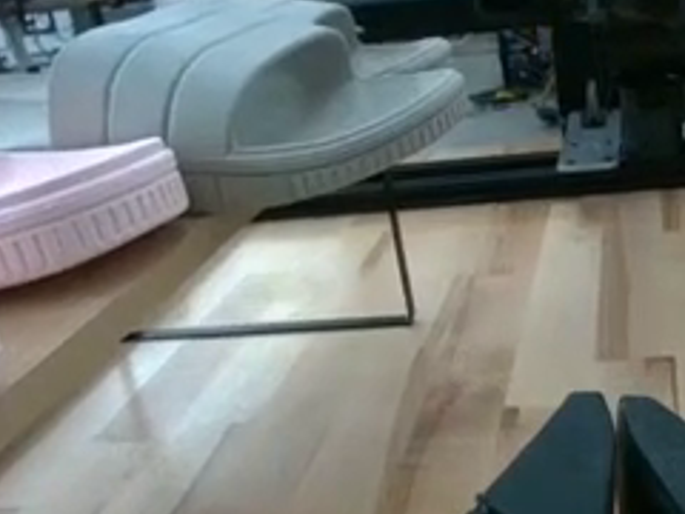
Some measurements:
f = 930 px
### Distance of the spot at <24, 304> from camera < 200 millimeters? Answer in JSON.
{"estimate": false}

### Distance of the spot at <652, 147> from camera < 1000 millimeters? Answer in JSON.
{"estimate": true}

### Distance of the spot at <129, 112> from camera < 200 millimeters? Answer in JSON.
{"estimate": false}

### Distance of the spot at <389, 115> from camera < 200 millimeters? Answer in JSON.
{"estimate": false}

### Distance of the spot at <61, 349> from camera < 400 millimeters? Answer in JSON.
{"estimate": true}

